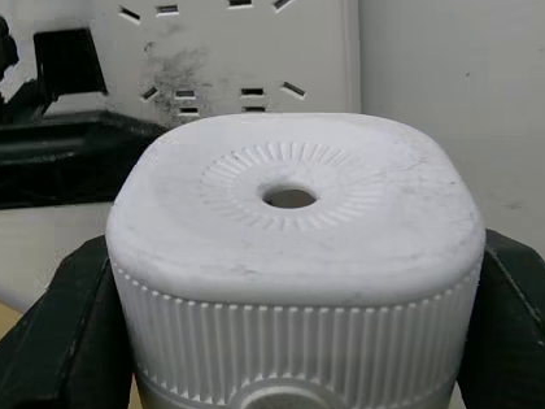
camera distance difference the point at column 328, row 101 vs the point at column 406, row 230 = 10.4 cm
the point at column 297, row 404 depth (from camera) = 6.9 cm
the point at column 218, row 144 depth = 9.8 cm
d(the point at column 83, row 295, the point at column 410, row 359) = 4.6 cm
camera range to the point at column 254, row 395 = 6.9 cm
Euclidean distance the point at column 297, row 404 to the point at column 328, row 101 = 12.5 cm
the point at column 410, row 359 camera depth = 6.9 cm
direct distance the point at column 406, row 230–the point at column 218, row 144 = 4.2 cm
